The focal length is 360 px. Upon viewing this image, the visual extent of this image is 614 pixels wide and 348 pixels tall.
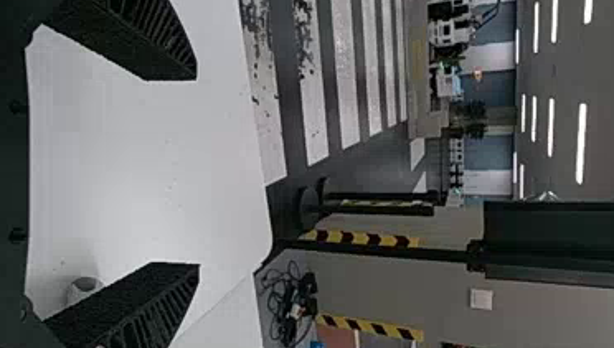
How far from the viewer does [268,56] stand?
214.0 cm

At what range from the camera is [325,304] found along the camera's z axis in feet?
8.550

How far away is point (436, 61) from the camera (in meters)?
8.637

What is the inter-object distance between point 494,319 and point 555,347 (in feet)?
1.147

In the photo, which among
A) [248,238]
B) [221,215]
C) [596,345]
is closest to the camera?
[221,215]

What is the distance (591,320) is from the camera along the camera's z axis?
1.915 meters

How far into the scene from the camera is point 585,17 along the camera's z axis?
4971mm

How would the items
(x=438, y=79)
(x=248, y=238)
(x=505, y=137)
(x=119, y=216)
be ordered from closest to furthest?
(x=119, y=216) → (x=248, y=238) → (x=438, y=79) → (x=505, y=137)

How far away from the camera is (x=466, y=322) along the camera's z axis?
2.200 m

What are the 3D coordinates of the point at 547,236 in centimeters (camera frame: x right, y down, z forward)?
(92.8, 24.3, 132.3)

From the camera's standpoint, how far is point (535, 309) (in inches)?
79.83

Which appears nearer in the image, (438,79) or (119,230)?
(119,230)

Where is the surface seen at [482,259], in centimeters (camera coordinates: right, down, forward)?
(67.4, 32.9, 133.2)

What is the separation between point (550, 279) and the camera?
138.0 cm

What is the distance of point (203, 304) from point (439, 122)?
653.5cm

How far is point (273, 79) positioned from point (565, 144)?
629.5cm

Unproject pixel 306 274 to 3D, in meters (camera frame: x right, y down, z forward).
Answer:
(-0.002, 0.714, 2.555)

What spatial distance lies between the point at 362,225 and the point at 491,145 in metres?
12.690

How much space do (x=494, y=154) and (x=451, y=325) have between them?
42.302ft

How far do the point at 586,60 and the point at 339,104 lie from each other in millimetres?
4406

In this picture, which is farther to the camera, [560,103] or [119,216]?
[560,103]

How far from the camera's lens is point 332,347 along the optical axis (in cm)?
309.8
